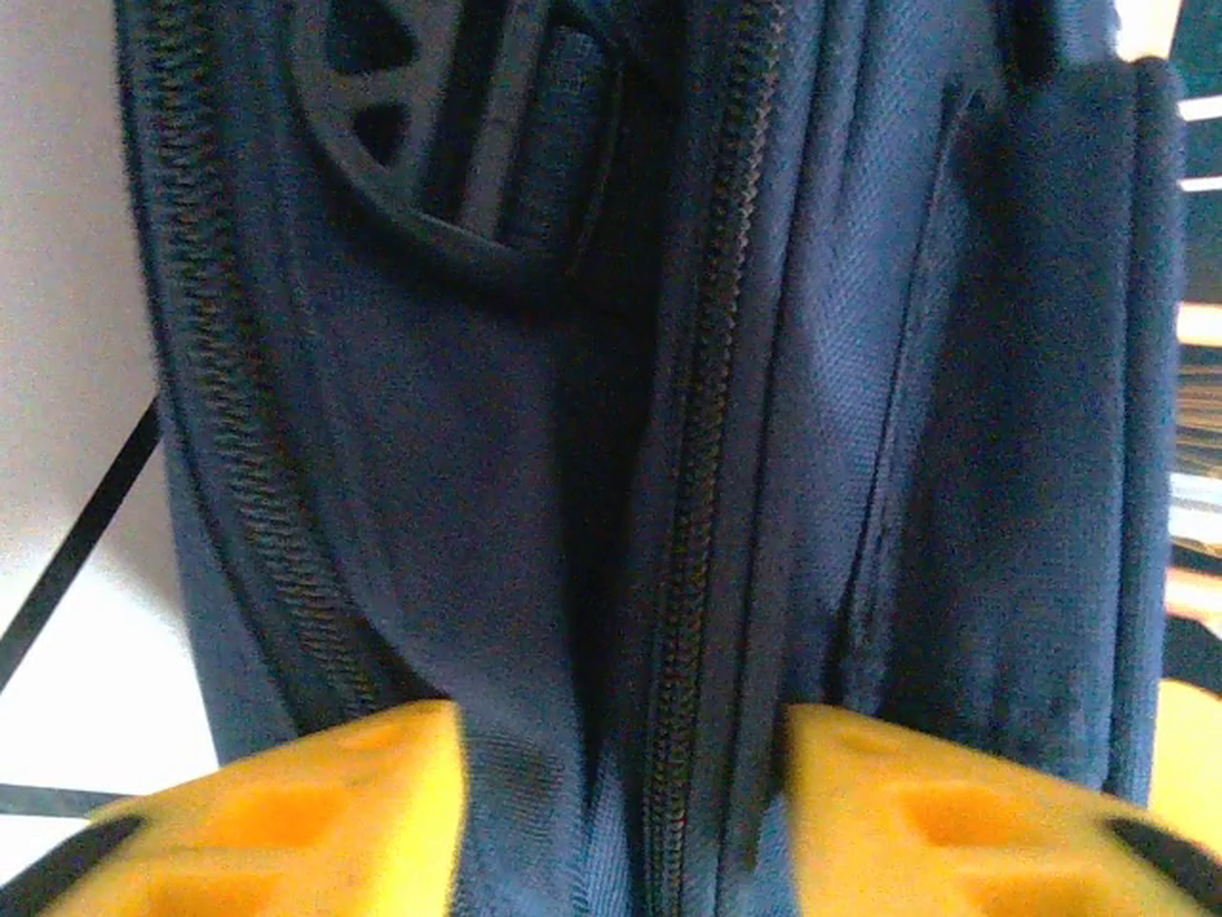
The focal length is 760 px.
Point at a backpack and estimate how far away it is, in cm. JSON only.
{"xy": [596, 495], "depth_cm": 9.8}
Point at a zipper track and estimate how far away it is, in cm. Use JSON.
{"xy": [193, 230], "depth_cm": 7.0}
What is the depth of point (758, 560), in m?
0.080
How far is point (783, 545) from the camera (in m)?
0.081
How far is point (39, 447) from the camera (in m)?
0.093
